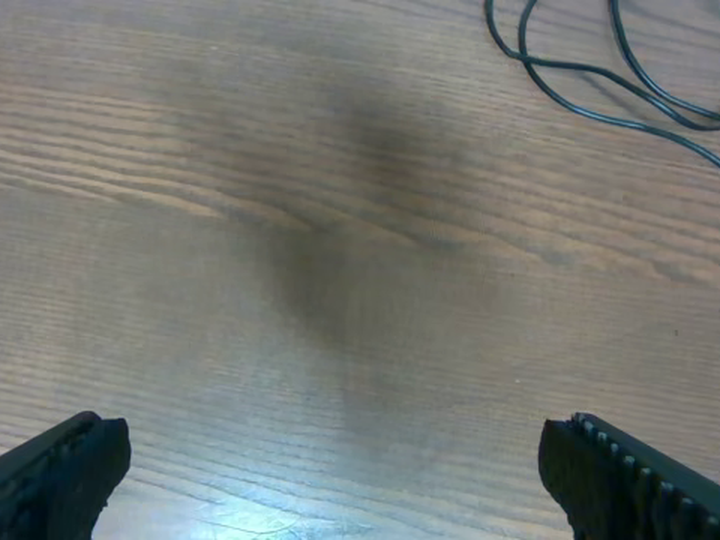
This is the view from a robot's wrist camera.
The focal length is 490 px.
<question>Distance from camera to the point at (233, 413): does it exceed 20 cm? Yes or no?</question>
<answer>yes</answer>
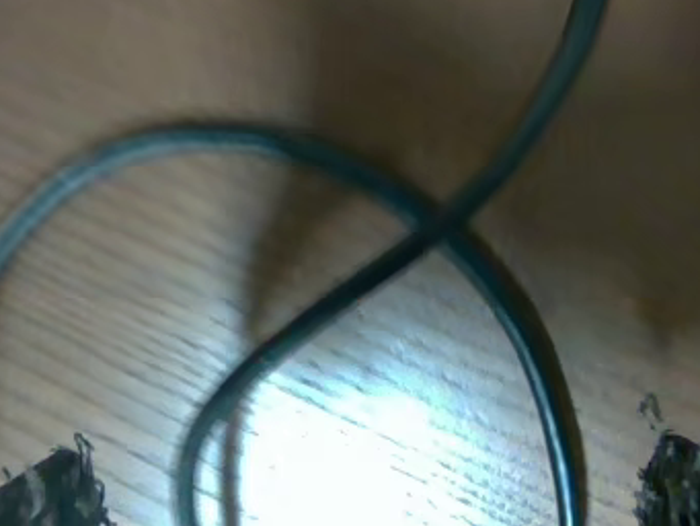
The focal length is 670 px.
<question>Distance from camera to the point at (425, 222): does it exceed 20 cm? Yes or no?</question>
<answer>no</answer>
